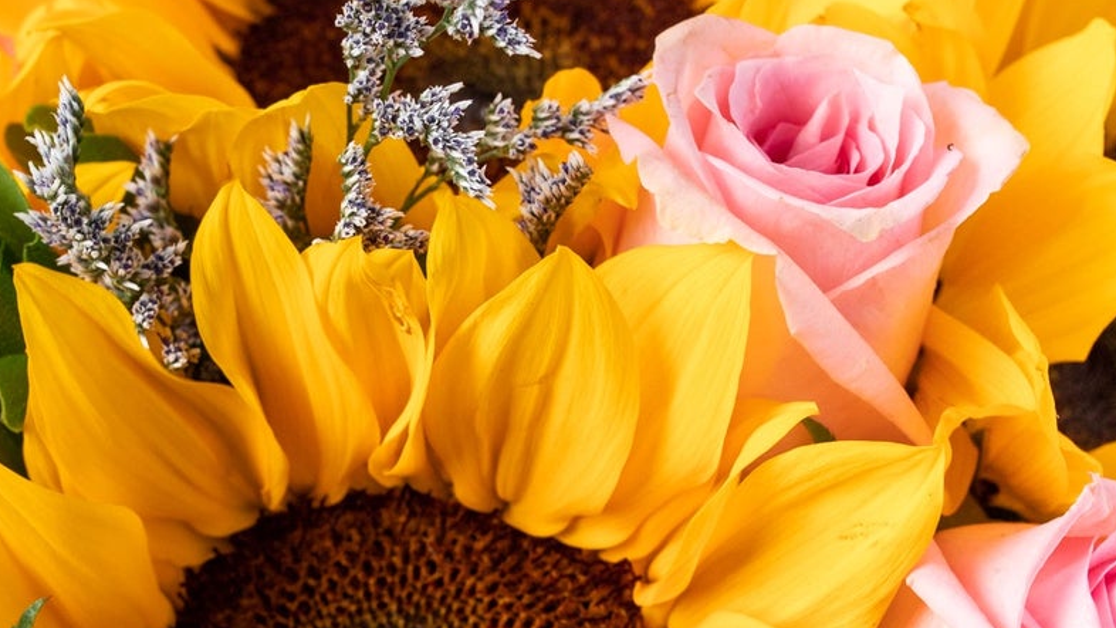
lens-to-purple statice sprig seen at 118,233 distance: 43.4cm.
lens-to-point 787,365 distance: 44.7cm.
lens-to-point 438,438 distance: 45.3cm.
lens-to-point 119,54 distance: 47.0cm.
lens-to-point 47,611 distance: 45.3cm.
